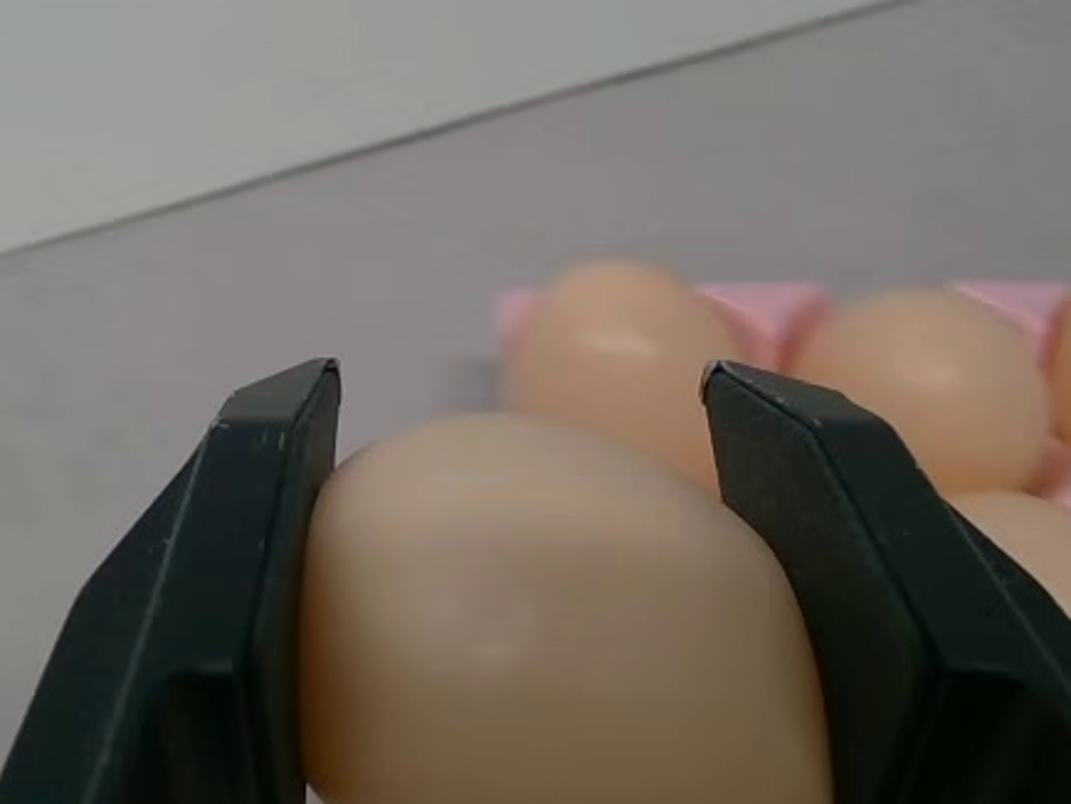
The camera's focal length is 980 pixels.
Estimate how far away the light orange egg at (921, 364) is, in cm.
14.6
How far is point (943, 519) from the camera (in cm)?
7.0
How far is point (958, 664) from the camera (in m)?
0.060
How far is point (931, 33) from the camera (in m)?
0.285
